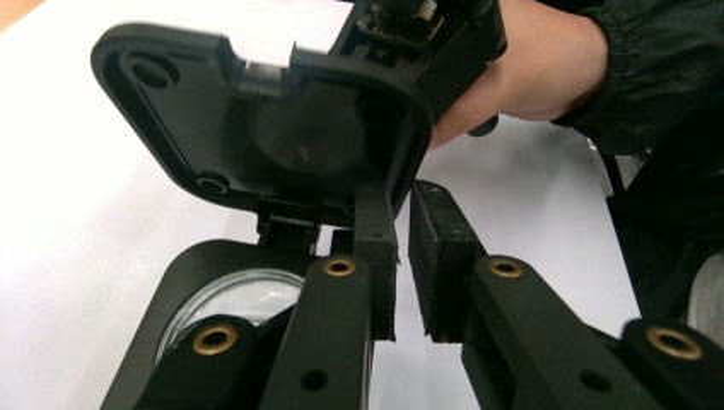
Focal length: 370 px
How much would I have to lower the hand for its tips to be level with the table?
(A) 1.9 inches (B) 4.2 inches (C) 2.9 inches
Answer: B
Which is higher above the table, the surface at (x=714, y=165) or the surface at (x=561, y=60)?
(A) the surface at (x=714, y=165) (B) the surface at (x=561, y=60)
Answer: B
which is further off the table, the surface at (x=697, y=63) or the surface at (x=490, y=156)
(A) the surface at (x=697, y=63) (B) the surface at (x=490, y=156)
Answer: A
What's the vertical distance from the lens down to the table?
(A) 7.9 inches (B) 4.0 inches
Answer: A
